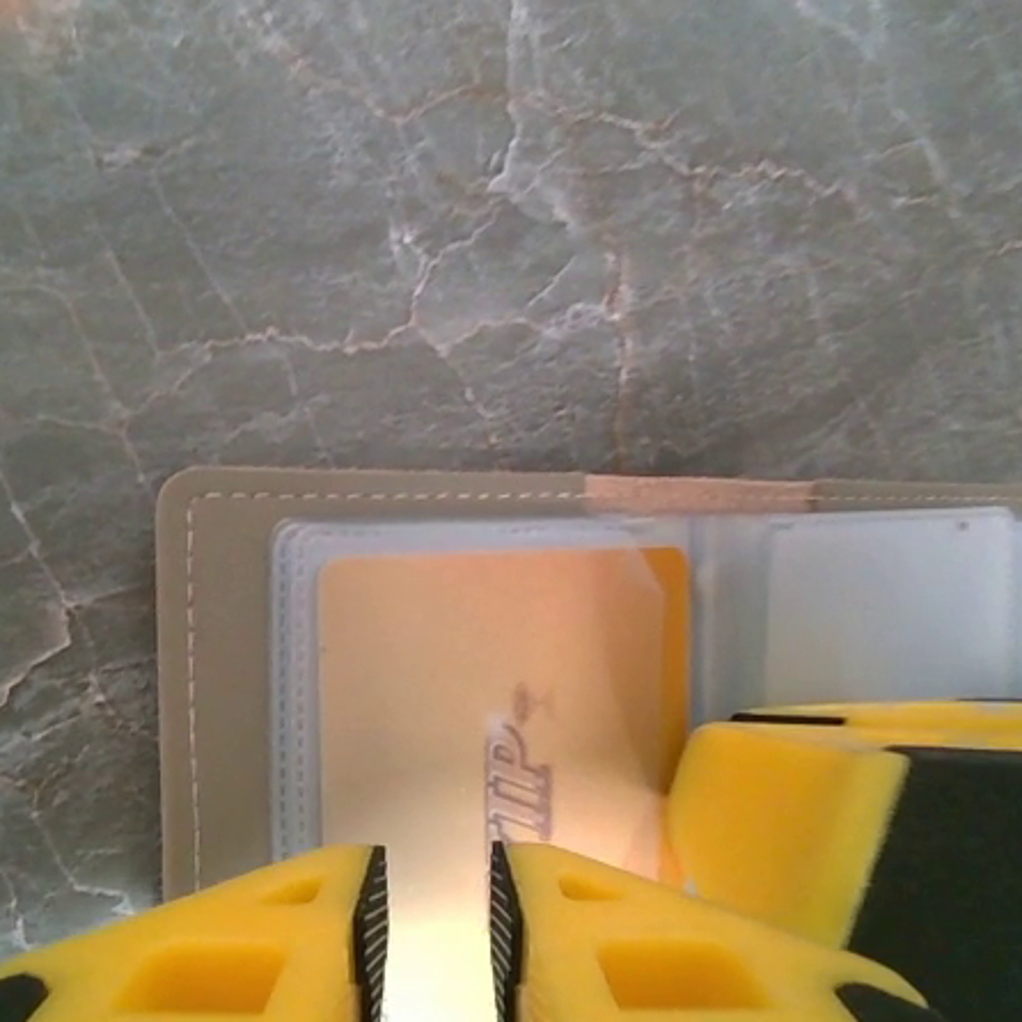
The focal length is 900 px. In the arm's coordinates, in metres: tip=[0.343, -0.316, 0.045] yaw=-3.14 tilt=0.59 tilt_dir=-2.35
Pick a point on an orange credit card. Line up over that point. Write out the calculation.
Orange credit card: pixel (461, 665)
Going straight down, the gripper lands at: (368, 824)
Offset right in the image ≈ 0.013 m
Offset up in the image ≈ 0.019 m
Image right, in the arm's axes = (cos(yaw), sin(yaw)) = (cos(-3.14), sin(-3.14)) = (-1.000, -0.002)
Image up, in the arm's axes = (-sin(yaw), cos(yaw)) = (0.002, -1.000)
Move = offset right × image right + offset up × image up = 0.013 × (-1.000, -0.002) + 0.019 × (0.002, -1.000) = (-0.013, -0.019) m
New position = tip + move = (0.343, -0.316) + (-0.013, -0.019) = (0.330, -0.335) m
Length of the move = √((-0.013)² + (-0.019)²) = 0.023 m
Lined up to begin with (within 0.02 m)? 0.023 ≥ 0.02, so no
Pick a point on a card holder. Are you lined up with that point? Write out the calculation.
Card holder: pixel (218, 688)
Going straight down, the gripper lands at: (368, 824)
Offset right in the image ≈ -0.017 m
Offset up in the image ≈ 0.017 m
Image right, in the arm's axes = (cos(yaw), sin(yaw)) = (cos(-3.14), sin(-3.14)) = (-1.000, -0.002)
Image up, in the arm's axes = (-sin(yaw), cos(yaw)) = (0.002, -1.000)
Move = offset right × image right + offset up × image up = -0.017 × (-1.000, -0.002) + 0.017 × (0.002, -1.000) = (0.017, -0.017) m
New position = tip + move = (0.343, -0.316) + (0.017, -0.017) = (0.360, -0.333) m
Length of the move = √(0.017² + (-0.017)²) = 0.024 m
Lined up (within 0.02 m)? 0.024 ≥ 0.02, so no
